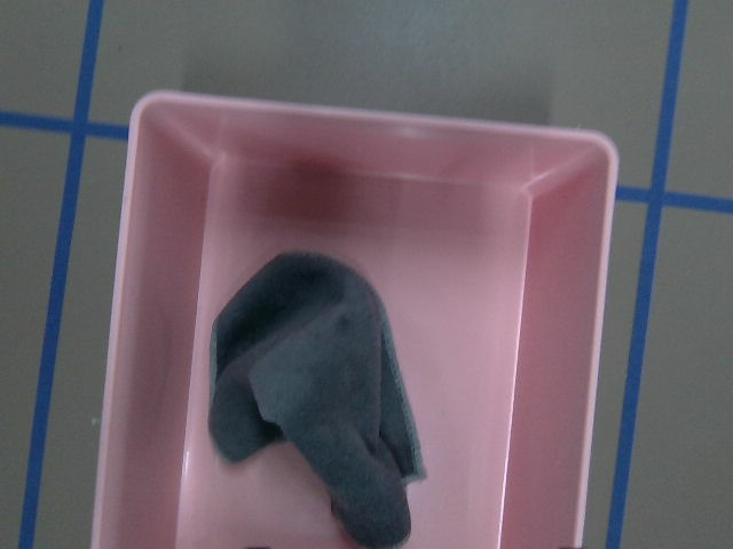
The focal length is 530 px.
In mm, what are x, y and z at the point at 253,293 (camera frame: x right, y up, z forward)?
(-77, -14, 357)

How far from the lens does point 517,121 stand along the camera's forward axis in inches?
14.68

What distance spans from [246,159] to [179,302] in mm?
107

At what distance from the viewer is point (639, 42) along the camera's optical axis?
1.225 ft

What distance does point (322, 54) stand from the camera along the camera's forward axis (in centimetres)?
37.2

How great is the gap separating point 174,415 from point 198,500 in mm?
67

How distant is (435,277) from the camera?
1.213ft

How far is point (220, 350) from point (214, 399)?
1.37 inches

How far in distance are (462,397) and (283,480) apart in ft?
0.450

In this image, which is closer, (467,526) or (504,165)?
(504,165)

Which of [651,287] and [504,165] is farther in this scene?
[651,287]

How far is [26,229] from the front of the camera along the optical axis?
1.217ft

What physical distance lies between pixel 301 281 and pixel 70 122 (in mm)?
199

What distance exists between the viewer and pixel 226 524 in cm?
36.7

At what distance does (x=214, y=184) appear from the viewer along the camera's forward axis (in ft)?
1.210

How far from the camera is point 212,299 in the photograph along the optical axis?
369 millimetres

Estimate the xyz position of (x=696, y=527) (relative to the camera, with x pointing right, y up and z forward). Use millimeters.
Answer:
(233, -181, 373)

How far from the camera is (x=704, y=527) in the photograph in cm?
37.3

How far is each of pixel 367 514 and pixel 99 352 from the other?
21.5cm

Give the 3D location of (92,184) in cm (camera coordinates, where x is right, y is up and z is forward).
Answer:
(-19.4, 6.2, 37.2)
